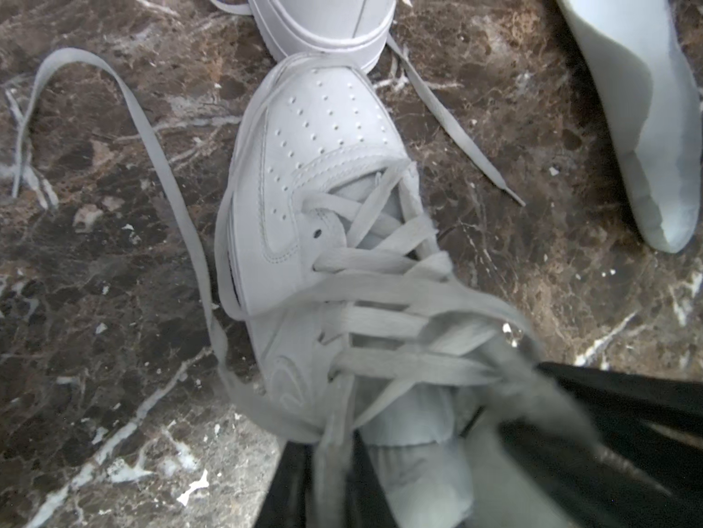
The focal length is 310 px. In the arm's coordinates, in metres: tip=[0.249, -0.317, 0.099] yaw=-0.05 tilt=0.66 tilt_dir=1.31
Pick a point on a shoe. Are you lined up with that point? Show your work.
Shoe: pixel (623, 31)
Spot straight below the gripper: (318, 441)
Gap right in the picture ≈ 0.226 m
Gap up in the picture ≈ 0.224 m
Picture right, in the arm's axes = (cos(yaw), sin(yaw)) = (cos(-0.05), sin(-0.05)) = (0.999, -0.050)
Picture up, in the arm's axes = (-sin(yaw), cos(yaw)) = (0.050, 0.999)
Move = gap right × picture right + gap up × picture up = 0.226 × (0.999, -0.050) + 0.224 × (0.050, 0.999) = (0.237, 0.212) m
Goal = tip + move = (0.249, -0.317) + (0.237, 0.212) = (0.486, -0.105) m
Distance to move = √(0.237² + 0.212²) = 0.318 m
Lined up (within 0.02 m)? 0.318 ≥ 0.02, so no
